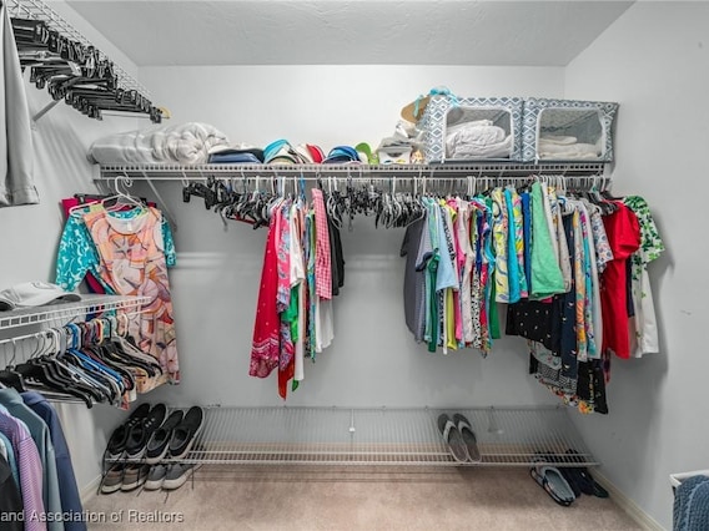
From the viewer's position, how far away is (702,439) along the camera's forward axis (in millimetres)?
1210

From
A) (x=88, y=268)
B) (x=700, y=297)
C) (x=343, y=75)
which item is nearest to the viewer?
(x=700, y=297)

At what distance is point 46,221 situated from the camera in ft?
4.73

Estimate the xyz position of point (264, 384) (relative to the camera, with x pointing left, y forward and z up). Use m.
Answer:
(0.63, 2.03, -0.82)

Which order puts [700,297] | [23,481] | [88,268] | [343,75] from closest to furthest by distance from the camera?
[23,481] → [700,297] → [88,268] → [343,75]

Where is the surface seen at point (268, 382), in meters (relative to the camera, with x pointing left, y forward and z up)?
(0.59, 2.02, -0.80)

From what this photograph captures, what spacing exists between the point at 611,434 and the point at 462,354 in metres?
0.87

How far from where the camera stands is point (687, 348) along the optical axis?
1.27 m

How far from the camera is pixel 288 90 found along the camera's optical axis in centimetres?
198

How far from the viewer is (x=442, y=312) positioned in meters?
1.48

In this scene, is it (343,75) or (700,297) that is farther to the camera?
(343,75)

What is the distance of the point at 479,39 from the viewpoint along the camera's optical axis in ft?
5.75

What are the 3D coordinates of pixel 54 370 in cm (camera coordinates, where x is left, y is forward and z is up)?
(105, 103, -37)

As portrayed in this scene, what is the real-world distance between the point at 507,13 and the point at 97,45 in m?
2.30

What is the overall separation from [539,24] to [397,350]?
211 centimetres

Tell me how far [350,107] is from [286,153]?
0.66m

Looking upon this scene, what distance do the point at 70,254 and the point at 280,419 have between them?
5.05 feet

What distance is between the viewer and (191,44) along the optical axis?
5.88 feet

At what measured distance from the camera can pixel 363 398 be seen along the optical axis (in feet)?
6.65

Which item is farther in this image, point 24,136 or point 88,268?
point 88,268

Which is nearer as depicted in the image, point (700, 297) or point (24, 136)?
point (24, 136)

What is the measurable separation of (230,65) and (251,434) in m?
2.51

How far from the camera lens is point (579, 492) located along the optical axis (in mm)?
1636
